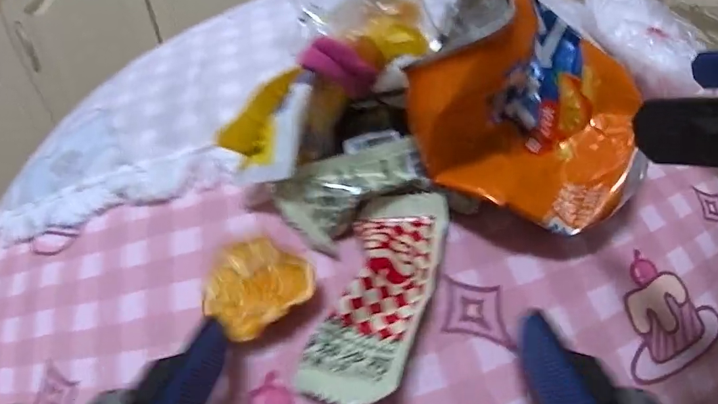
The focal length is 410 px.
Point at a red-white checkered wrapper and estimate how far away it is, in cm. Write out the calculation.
Position in the image: (377, 315)
Edges: (346, 286), (423, 314)
Apparent size = sqrt((423 - 346)^2 + (314 - 286)^2) = 82 px
Real size ≈ 2.5 cm
Distance from the camera = focal length * real size / apparent size = 410 * 2.5 / 82 = 12.5 cm
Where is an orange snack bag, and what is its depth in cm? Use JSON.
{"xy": [521, 111], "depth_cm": 14.6}
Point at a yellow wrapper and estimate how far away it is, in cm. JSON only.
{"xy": [265, 124], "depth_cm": 14.1}
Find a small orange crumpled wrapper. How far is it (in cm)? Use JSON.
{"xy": [258, 295], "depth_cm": 12.6}
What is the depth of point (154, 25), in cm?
100.6
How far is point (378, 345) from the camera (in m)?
0.114
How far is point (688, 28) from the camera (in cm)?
20.9
